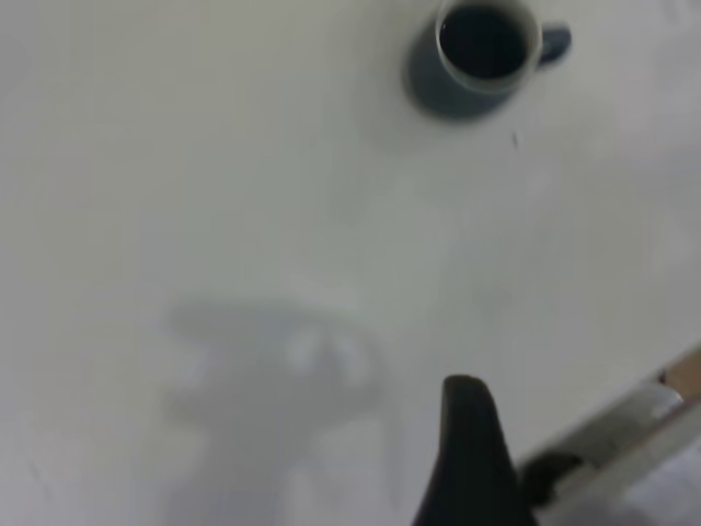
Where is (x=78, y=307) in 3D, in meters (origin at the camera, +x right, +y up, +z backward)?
(-0.222, -0.029, -0.537)

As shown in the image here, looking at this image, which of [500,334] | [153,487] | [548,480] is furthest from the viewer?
[548,480]

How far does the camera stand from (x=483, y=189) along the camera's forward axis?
1.899ft

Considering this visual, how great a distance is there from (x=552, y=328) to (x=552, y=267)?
0.170 ft

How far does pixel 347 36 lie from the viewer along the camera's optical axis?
22.64 inches

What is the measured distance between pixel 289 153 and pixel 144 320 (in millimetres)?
181

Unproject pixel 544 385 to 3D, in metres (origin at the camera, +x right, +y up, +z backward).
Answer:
(0.159, -0.097, -0.574)

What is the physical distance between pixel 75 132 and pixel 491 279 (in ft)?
1.192

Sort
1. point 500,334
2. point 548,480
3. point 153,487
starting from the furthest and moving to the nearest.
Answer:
point 548,480 > point 500,334 > point 153,487

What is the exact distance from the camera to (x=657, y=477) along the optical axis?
33.65 inches

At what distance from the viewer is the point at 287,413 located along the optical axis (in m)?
0.549

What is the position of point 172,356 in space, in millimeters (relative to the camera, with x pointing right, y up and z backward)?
(-149, -69, -542)

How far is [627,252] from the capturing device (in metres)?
0.589

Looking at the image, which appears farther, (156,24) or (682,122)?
(682,122)

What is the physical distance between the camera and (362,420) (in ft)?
1.817

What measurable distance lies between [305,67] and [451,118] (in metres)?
0.133

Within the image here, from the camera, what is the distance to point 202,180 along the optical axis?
554 millimetres

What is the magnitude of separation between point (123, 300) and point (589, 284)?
1.283 ft

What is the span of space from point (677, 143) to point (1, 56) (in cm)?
57.4

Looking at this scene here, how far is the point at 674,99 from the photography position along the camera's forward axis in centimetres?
60.3

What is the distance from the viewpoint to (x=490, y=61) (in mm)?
551

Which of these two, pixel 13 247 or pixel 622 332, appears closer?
pixel 13 247

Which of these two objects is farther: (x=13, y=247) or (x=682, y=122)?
(x=682, y=122)
